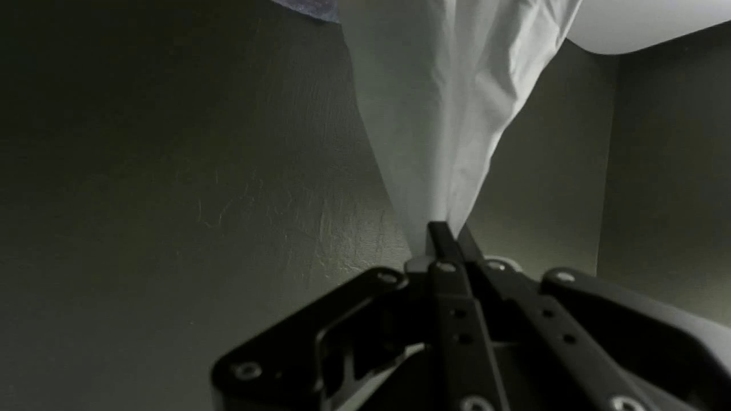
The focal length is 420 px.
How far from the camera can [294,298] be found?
565 millimetres

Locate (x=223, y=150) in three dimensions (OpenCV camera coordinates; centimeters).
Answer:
(-18.2, -7.1, 52.5)

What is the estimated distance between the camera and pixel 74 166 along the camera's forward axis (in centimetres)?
45.3

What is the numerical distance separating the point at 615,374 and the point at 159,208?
0.51 meters

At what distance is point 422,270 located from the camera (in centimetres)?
13.9

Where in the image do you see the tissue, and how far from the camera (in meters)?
[437,114], 0.175 meters

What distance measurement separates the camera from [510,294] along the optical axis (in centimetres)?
10.9

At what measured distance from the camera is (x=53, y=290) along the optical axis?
0.44 metres

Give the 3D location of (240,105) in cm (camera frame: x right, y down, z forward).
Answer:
(-16.3, -13.1, 53.7)

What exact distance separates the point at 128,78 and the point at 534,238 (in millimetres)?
697

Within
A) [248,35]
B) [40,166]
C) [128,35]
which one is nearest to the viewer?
[40,166]

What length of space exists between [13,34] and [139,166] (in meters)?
0.17

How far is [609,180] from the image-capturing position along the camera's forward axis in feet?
2.92

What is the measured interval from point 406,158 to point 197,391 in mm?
125

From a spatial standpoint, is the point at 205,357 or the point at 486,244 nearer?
the point at 205,357

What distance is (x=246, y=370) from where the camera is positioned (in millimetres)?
85

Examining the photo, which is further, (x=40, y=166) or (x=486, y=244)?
(x=486, y=244)

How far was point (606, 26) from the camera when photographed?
2.618ft
